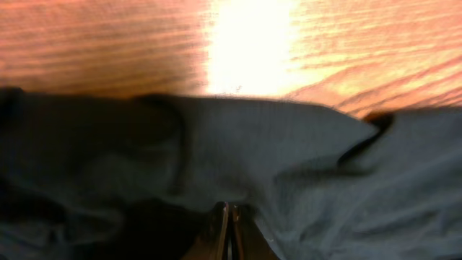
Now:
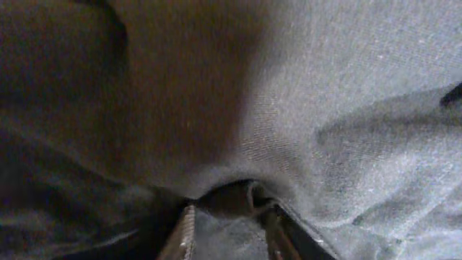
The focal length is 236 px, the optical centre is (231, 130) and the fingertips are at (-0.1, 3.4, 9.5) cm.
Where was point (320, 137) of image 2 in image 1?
[275, 180]
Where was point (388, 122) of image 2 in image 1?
[309, 172]
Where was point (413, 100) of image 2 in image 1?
[323, 160]
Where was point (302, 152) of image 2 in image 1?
[265, 189]
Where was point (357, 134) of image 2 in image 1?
[293, 179]
